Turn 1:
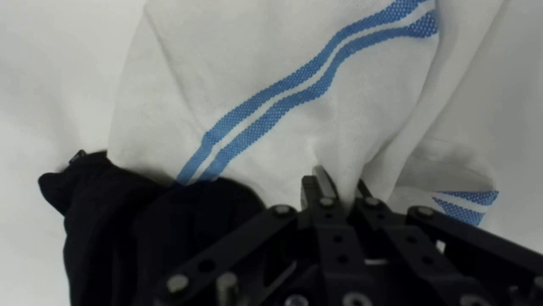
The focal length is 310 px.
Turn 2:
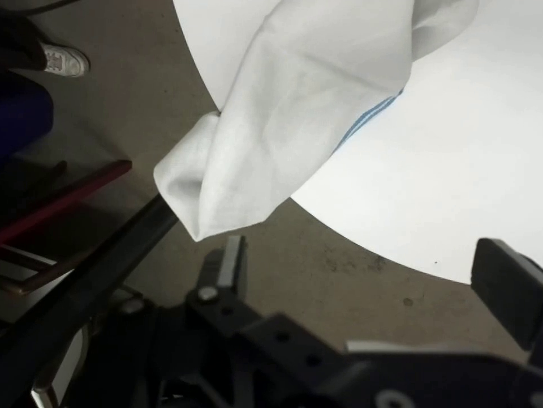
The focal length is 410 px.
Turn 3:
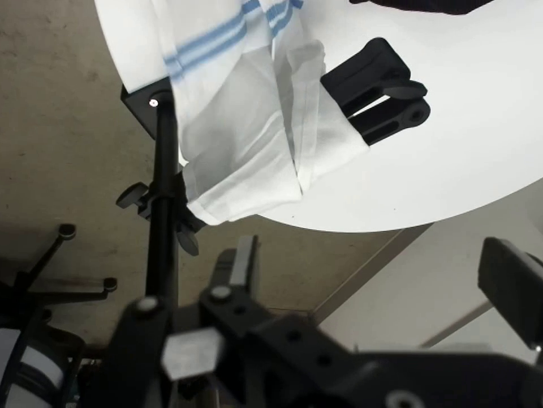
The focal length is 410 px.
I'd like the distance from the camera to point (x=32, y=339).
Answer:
The estimated depth of point (x=32, y=339) from the camera is 1.573 m.
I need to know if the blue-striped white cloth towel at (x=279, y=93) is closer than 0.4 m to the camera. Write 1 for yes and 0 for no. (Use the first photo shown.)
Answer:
1
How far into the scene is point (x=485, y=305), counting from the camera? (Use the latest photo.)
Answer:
Point (x=485, y=305) is at a depth of 1.396 m.
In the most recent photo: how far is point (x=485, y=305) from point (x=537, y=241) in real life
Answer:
The distance of point (x=537, y=241) from point (x=485, y=305) is about 0.281 m.
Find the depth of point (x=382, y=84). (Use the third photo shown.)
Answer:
The distance between the lens and point (x=382, y=84) is 0.325 m.
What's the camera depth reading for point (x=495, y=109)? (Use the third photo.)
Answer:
The estimated depth of point (x=495, y=109) from the camera is 0.695 m.
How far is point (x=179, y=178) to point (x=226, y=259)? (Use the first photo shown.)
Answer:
The real-world distance between point (x=179, y=178) and point (x=226, y=259) is approximately 0.191 m.
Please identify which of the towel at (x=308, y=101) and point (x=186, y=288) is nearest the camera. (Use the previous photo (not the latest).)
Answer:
Between the towel at (x=308, y=101) and point (x=186, y=288), the one that comes first in depth is the towel at (x=308, y=101).
